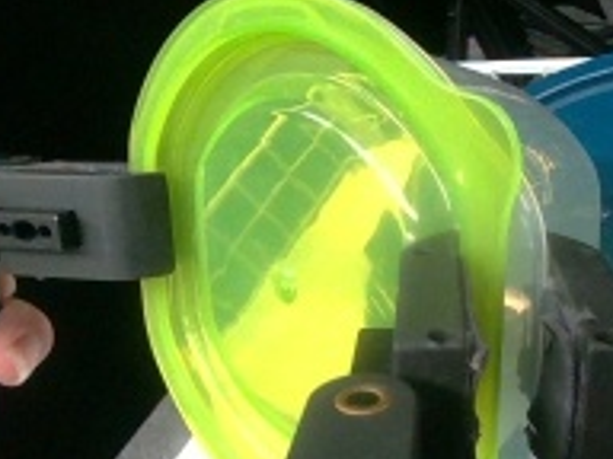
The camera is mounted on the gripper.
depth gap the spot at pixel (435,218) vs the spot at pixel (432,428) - 2.9 cm
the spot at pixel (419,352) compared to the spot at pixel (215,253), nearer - the spot at pixel (419,352)
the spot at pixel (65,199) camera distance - 16.6 cm
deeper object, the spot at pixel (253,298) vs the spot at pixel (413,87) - the spot at pixel (253,298)
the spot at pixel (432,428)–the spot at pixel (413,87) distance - 4.7 cm
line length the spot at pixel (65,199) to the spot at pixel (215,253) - 3.5 cm
